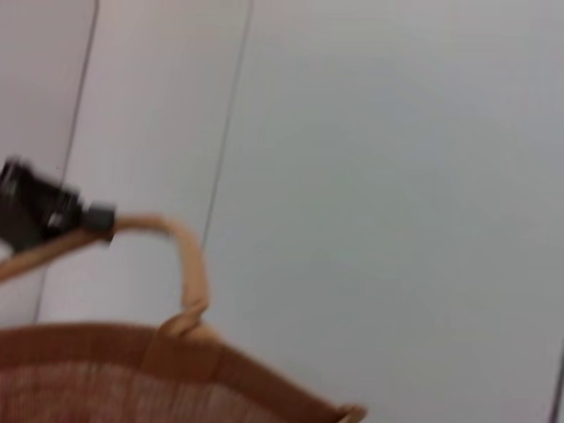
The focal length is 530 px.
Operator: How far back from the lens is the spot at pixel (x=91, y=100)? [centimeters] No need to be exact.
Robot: 78
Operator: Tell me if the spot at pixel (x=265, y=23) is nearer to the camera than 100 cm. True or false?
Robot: true
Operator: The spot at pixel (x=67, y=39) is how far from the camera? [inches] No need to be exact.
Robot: 31
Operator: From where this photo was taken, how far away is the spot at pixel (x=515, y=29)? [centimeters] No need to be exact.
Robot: 39
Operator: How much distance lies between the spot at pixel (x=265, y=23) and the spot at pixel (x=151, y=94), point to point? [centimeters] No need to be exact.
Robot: 20
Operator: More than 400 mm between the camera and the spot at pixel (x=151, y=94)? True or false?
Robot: true
